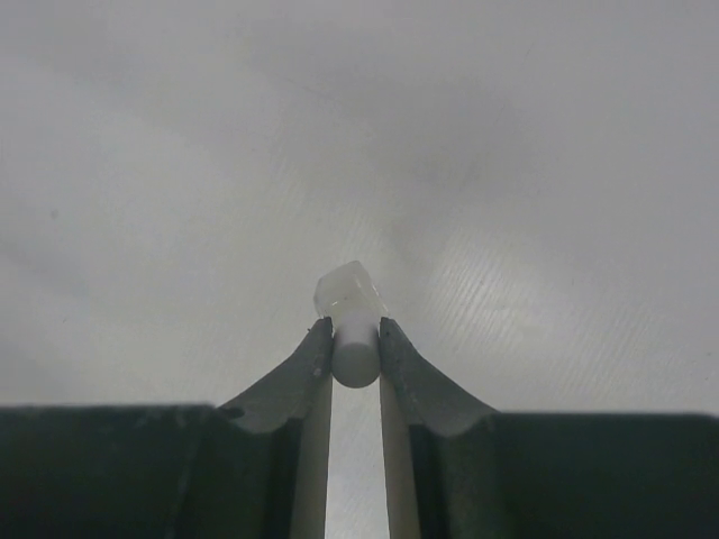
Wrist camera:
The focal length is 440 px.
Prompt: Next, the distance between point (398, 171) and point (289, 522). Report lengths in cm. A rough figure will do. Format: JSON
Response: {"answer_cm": 29}

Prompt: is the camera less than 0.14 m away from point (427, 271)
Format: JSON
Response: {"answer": false}

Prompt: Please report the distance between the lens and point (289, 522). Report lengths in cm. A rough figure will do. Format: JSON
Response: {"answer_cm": 6}

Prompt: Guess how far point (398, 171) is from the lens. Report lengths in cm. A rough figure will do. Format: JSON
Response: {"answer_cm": 33}

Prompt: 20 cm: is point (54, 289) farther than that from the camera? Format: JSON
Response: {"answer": true}

